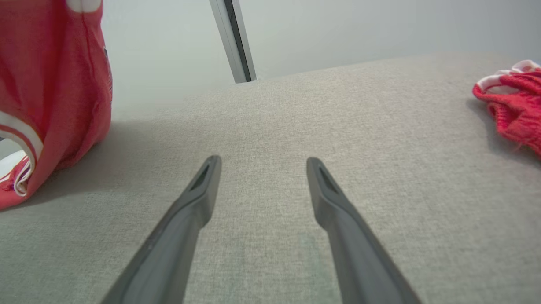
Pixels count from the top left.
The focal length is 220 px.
- Let me know the depth of the post at (233, 39). (Unit: millimetres)
- about 601 millimeters
- nearer the camera? the spot at (428, 173) or the spot at (281, 130)
- the spot at (428, 173)
- Along the viewing direction, how far away is the spot at (477, 234)? (Unit: millimetres)
- about 124 millimeters
- Give me the depth of the spot at (213, 173). (Unit: millimetres)
- about 92 millimeters
- Which is closer: the spot at (264, 236), the spot at (352, 18)?
- the spot at (264, 236)
